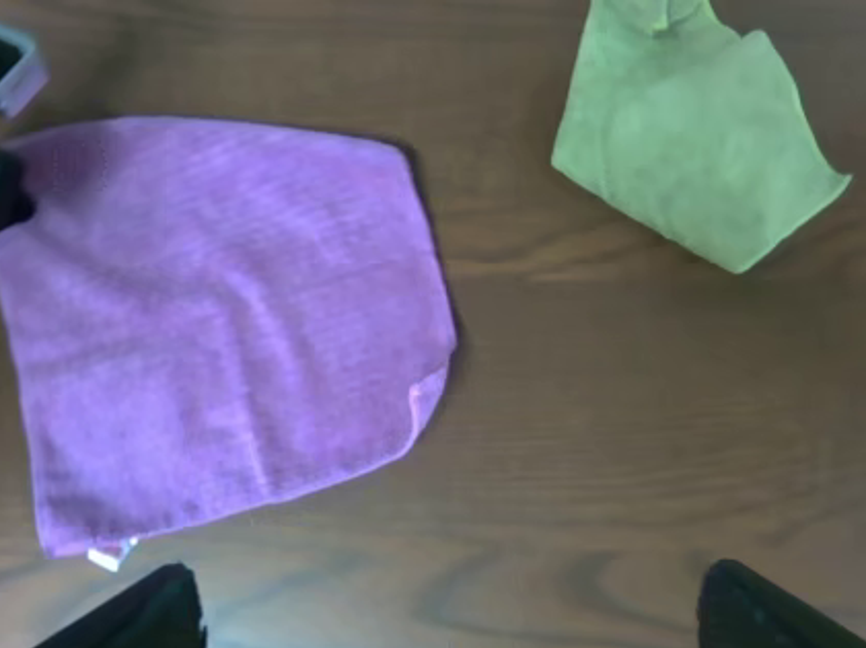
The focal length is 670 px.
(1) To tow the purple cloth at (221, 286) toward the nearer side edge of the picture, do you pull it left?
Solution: yes
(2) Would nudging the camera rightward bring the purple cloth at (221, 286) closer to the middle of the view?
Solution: no
